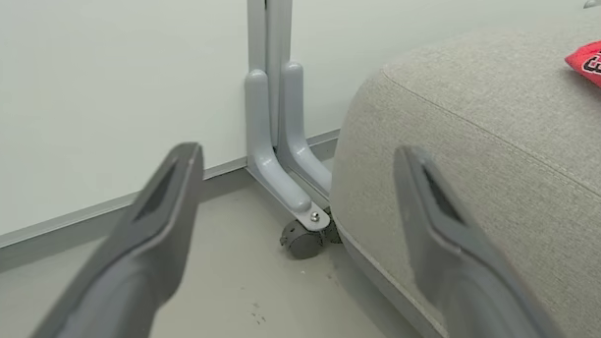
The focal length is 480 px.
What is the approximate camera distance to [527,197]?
1.329ft

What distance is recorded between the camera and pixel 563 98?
44.8 cm

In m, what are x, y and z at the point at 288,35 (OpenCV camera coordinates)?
(-0.018, -0.215, 0.760)

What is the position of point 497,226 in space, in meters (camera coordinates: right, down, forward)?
(0.170, 0.049, 0.423)

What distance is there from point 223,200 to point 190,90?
226 millimetres

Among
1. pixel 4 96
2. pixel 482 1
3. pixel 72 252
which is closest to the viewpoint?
pixel 4 96

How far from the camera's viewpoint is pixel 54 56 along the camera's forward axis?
57.4 centimetres

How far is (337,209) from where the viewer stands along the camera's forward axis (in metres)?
0.64

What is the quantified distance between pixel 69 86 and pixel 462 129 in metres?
0.48

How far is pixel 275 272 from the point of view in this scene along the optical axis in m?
0.72

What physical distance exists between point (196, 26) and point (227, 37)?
0.05m

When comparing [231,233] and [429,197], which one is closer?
[429,197]

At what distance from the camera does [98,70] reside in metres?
0.61

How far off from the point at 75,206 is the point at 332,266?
1.277 ft

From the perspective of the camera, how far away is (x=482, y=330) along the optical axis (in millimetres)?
71

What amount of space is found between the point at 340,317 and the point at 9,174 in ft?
1.57

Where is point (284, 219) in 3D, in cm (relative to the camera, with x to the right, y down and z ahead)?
(-2.6, 8.4, 81.9)

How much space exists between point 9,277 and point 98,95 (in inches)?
11.89

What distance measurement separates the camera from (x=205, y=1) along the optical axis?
652mm

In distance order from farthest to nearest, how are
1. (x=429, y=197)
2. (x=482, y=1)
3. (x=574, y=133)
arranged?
(x=482, y=1) → (x=574, y=133) → (x=429, y=197)

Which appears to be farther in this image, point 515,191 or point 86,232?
point 86,232

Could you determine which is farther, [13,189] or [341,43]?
[341,43]

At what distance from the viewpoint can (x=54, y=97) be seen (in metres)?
0.60
